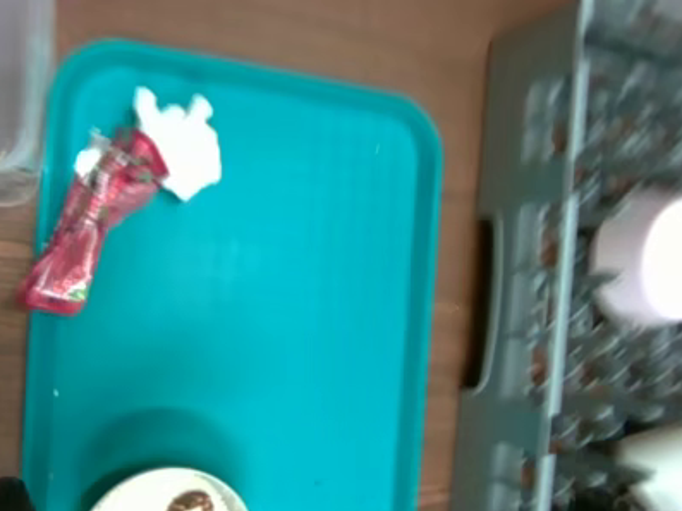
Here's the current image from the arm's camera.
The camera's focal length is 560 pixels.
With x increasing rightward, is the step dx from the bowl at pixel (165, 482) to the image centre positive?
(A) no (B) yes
(B) yes
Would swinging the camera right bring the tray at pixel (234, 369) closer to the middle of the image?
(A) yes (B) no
(B) no
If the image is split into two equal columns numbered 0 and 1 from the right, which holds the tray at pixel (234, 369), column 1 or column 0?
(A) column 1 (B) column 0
(A) column 1
